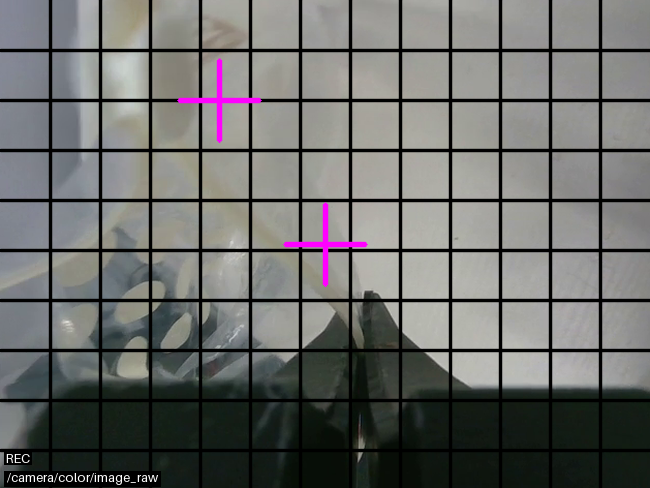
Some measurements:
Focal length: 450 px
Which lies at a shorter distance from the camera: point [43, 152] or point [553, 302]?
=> Point [553, 302].
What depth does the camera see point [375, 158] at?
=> 0.28 metres.
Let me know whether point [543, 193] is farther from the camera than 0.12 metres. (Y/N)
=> Y.
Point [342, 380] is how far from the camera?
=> 0.08 metres.
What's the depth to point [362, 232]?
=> 0.30 metres.
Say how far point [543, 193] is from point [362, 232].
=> 0.12 metres.
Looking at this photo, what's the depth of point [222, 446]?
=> 0.03 metres.
